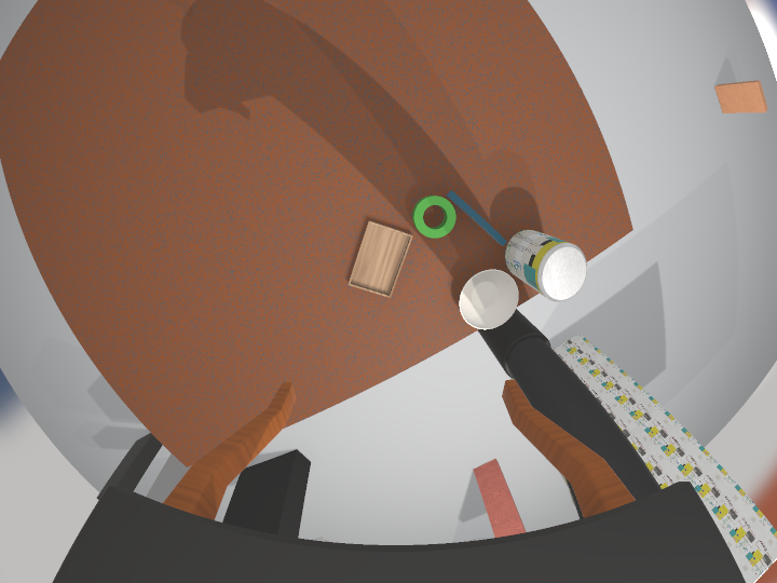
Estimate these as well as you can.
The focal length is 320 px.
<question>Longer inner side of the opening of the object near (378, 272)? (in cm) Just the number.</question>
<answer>8.7</answer>
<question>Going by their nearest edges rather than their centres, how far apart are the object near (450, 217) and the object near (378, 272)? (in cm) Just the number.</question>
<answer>1.0</answer>
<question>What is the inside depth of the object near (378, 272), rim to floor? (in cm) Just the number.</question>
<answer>0.8</answer>
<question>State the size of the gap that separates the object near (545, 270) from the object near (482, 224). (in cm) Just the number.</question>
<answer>0.7</answer>
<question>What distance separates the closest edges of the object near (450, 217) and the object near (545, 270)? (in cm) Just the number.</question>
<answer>9.0</answer>
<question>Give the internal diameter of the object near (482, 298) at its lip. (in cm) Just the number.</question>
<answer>8.8</answer>
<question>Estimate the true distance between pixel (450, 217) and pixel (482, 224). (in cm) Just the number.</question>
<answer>4.9</answer>
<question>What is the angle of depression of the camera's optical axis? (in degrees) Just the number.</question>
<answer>71</answer>
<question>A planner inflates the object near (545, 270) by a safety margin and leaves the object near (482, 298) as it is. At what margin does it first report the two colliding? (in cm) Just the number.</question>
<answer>0.6</answer>
